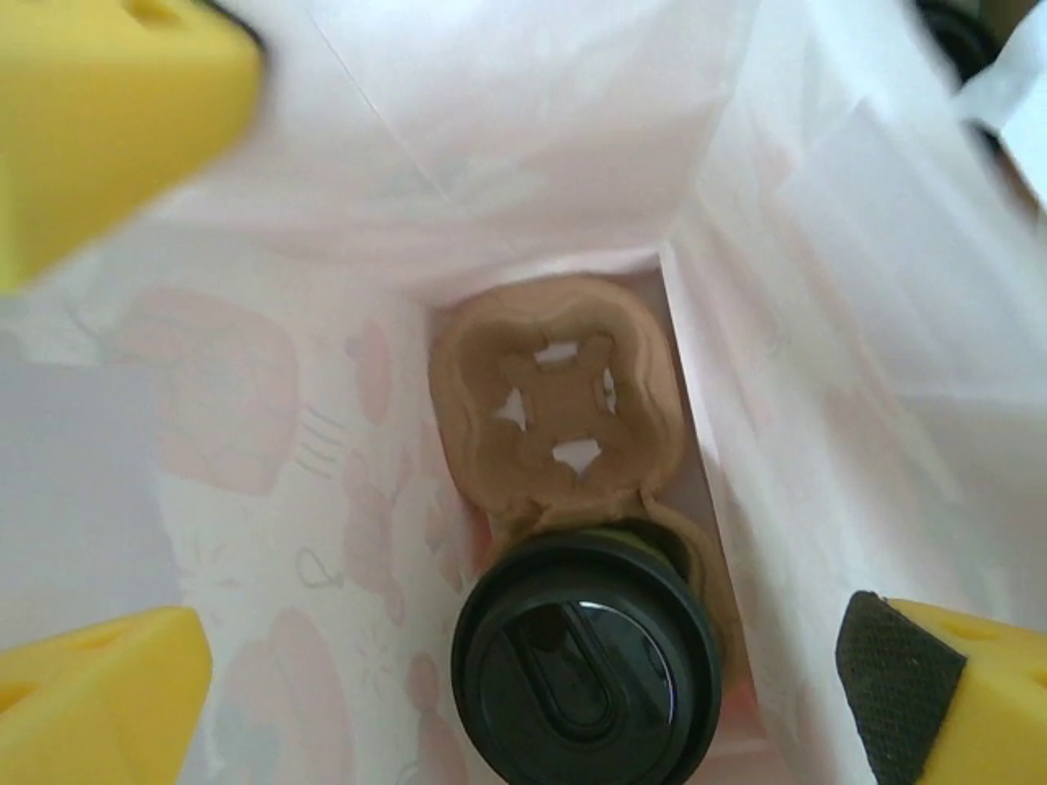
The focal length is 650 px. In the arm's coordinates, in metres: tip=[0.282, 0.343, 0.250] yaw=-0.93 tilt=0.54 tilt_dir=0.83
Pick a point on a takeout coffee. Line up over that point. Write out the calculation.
Takeout coffee: at (586, 663)
Where the gripper would land: (573, 505)
Error right in the image ≈ 0.006 m
Error up in the image ≈ -0.042 m
Image right, in the arm's axes = (cos(yaw), sin(yaw)) = (cos(-0.93), sin(-0.93)) = (0.598, -0.802)
Image up, in the arm's axes = (-sin(yaw), cos(yaw)) = (0.802, 0.598)
Move = error right × image right + error up × image up = 0.006 × (0.598, -0.802) + (-0.042) × (0.802, 0.598) = (-0.030, -0.030) m
Goal = tip + move = (0.282, 0.343) + (-0.030, -0.030) = (0.252, 0.313) m
Distance to move = √((-0.030)² + (-0.030)²) = 0.042 m
Lined up to begin with (within 0.02 m)? 0.042 ≥ 0.02, so no
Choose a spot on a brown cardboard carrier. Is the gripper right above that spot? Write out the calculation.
Brown cardboard carrier: at (548, 385)
Where the gripper would land: (573, 505)
Error right in the image ≈ -0.012 m
Error up in the image ≈ 0.055 m
Image right, in the arm's axes = (cos(yaw), sin(yaw)) = (cos(-0.93), sin(-0.93)) = (0.598, -0.802)
Image up, in the arm's axes = (-sin(yaw), cos(yaw)) = (0.802, 0.598)
Move = error right × image right + error up × image up = -0.012 × (0.598, -0.802) + 0.055 × (0.802, 0.598) = (0.037, 0.043) m
Goal = tip + move = (0.282, 0.343) + (0.037, 0.043) = (0.319, 0.386) m
Distance to move = √(0.037² + 0.043²) = 0.057 m
Lined up (within 0.02 m)? 0.057 ≥ 0.02, so no
